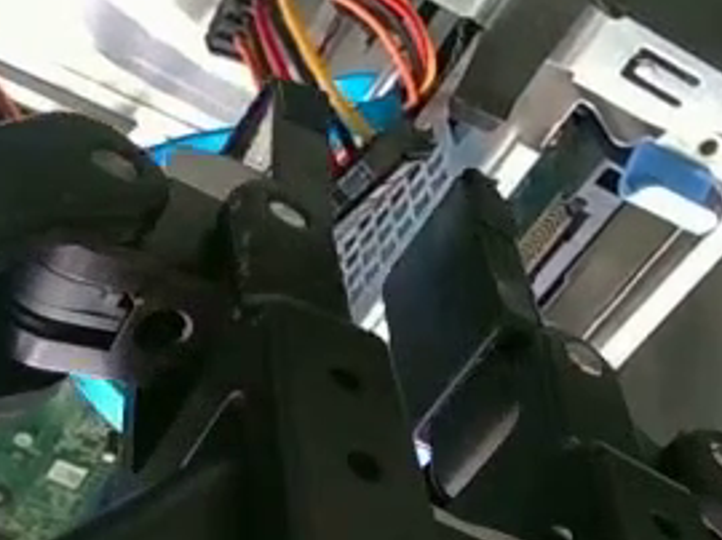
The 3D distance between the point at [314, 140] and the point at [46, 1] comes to 20.6 centimeters.
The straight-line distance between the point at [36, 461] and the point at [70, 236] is 33.0 centimeters.
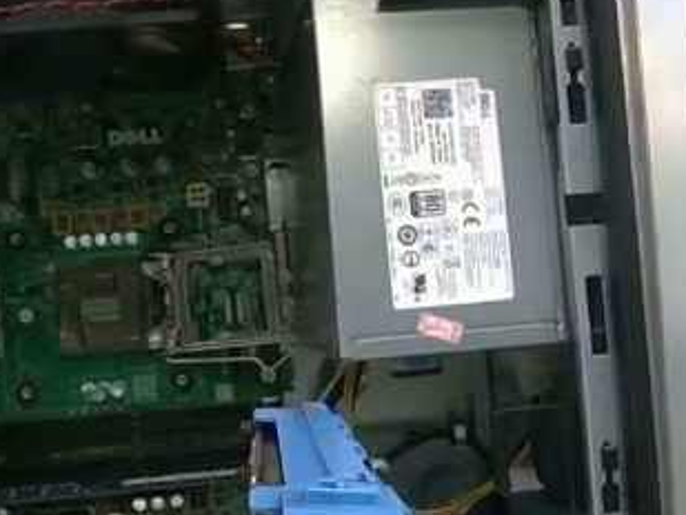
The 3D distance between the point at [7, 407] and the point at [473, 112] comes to 26.1 centimeters.
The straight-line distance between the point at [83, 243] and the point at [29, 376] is 7.0 centimeters.
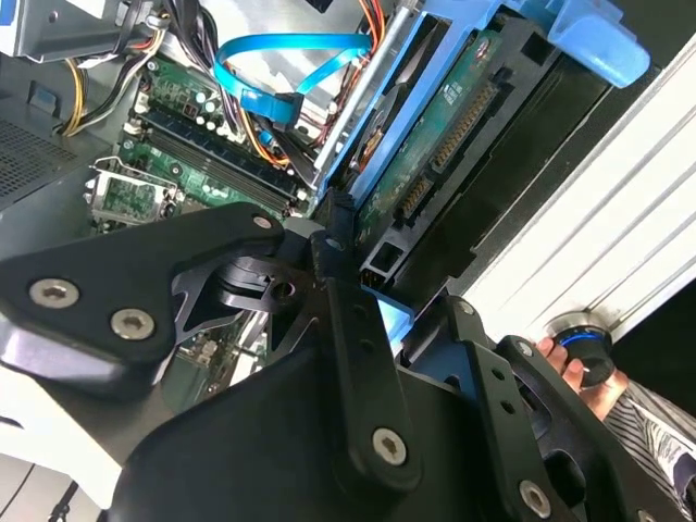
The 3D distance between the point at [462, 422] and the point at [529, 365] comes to 3.7 centimeters.
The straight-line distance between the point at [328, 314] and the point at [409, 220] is 4.4 centimeters.
